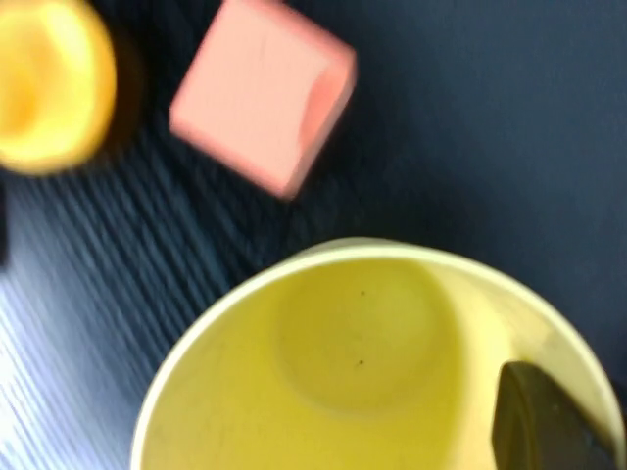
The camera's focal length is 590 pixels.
how far is the spot at pixel column 15, row 424 from the spot at pixel column 15, row 358 in real life
[A] 0.061 m
[B] 0.037 m
[C] 0.023 m
[D] 0.100 m
Answer: C
Work out how far the spot at pixel column 15, row 424 is from the camera's viewpoint.
[A] 0.203 m
[B] 0.338 m
Answer: A
am i right that the spot at pixel column 498, row 432 is further from camera than the spot at pixel column 441, row 23
[A] Yes
[B] No
Answer: B
Tell me the distance from the viewpoint to the spot at pixel column 15, row 358.
[A] 0.125 m
[B] 0.202 m
Answer: B
what is distance of the spot at pixel column 493, row 169 to the camera
[A] 0.282 m
[B] 0.186 m
Answer: B
Can you tell how far the spot at pixel column 85, row 184 is from the camera?
[A] 0.365 m
[B] 0.688 m
[C] 1.295 m
[D] 0.194 m
Answer: D
Say the depth of the spot at pixel column 331, row 130.
[A] 0.324 m
[B] 0.106 m
[C] 0.565 m
[D] 0.185 m
Answer: D
